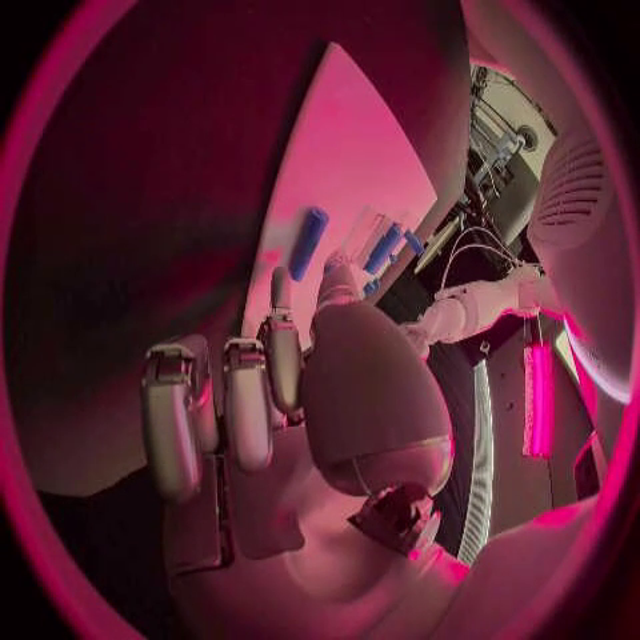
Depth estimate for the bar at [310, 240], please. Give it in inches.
Around 4.7 inches.
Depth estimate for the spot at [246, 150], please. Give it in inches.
Around 2.5 inches.
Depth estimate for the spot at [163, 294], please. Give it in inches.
Around 3.2 inches.
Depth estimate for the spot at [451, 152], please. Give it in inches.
Around 7.7 inches.
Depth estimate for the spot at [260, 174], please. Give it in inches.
Around 3.1 inches.
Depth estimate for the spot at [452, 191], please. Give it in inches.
Around 14.7 inches.
